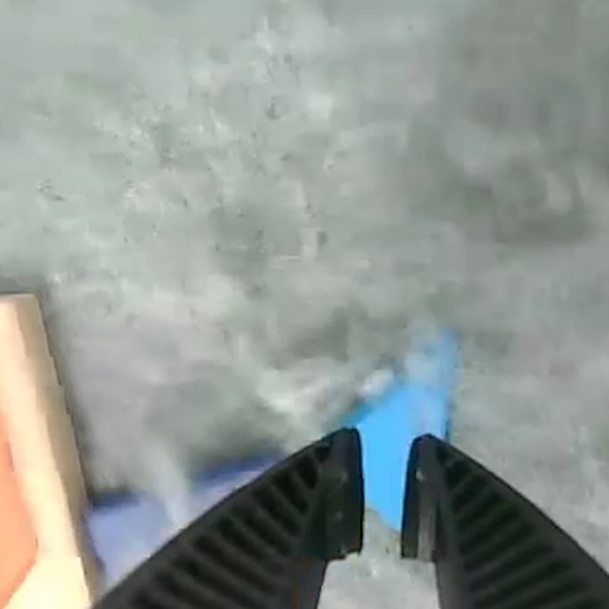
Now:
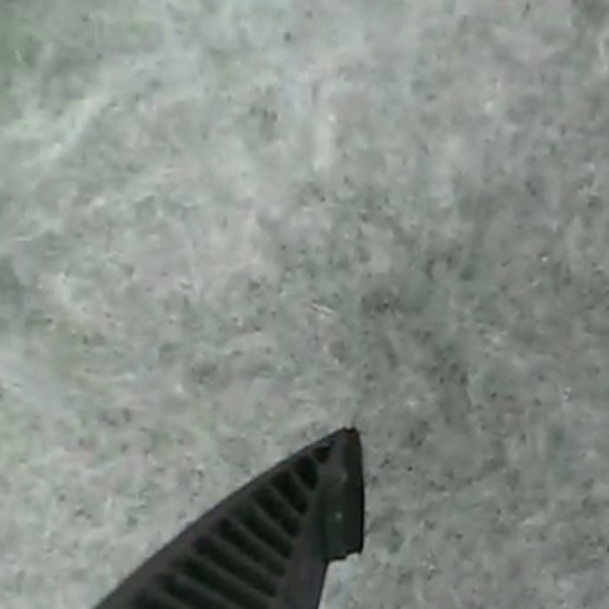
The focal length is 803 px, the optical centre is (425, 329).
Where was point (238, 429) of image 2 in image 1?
out of view
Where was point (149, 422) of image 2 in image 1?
out of view
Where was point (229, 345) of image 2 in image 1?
out of view
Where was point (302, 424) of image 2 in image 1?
out of view
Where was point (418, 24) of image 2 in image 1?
out of view
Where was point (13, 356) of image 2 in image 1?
out of view
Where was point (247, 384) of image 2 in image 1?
out of view
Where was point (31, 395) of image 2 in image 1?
out of view
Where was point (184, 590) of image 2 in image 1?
on the gripper
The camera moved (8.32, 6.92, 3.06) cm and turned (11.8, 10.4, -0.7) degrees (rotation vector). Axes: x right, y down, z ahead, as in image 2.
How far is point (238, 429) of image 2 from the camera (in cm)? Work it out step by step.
Match in image 1: out of view, so can't triangulate
Estimated depth: about 14.1 cm
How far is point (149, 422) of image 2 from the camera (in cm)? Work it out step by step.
Match in image 1: out of view, so can't triangulate
Estimated depth: about 14.0 cm
